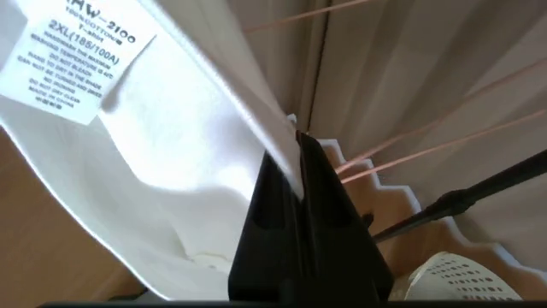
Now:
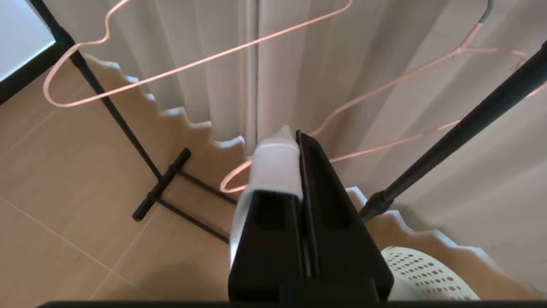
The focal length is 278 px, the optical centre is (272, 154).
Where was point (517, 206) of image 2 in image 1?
out of view
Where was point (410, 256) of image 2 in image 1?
[462, 264]
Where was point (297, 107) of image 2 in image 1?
[358, 91]
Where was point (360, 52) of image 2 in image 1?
[444, 34]
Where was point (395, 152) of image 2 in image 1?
[463, 152]
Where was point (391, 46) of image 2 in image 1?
[485, 28]
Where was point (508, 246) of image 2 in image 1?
out of view
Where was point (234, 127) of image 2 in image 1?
[287, 106]
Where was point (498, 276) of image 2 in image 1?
out of view
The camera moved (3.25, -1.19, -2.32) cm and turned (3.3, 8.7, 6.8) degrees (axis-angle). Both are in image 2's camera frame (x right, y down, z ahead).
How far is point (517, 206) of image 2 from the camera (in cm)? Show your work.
Same point in image 1: out of view, so can't triangulate
Depth by eye ≈ 85.5 cm
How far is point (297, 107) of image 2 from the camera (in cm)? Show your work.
Same point in image 1: (358, 91)
Lens distortion: small
Corrected for the turn = (358, 91) rotated by (-3.3, -8.7, -6.8) degrees = (306, 103)
Shift in x = 306 − 297 = 9 px, too small to triangulate
Depth by eye ≈ 102.6 cm
